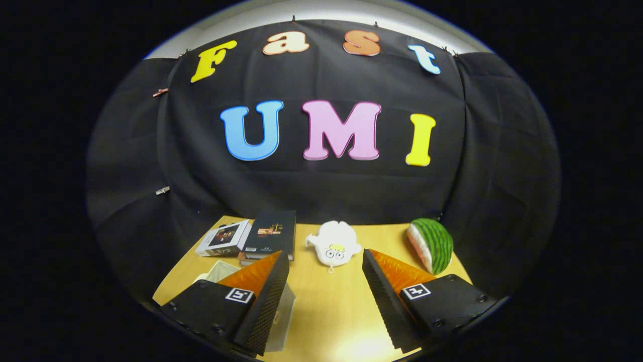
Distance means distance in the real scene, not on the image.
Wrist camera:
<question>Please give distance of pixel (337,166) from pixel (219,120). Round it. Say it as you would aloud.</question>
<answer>Seventy centimetres</answer>
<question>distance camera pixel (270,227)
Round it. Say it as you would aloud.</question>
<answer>Fifty-eight centimetres</answer>
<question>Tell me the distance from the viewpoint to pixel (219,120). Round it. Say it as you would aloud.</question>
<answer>Sixty-seven centimetres</answer>
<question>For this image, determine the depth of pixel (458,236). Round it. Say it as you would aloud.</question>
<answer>Seventy-nine centimetres</answer>
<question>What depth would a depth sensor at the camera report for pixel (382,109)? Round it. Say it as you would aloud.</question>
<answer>Sixty-seven centimetres</answer>
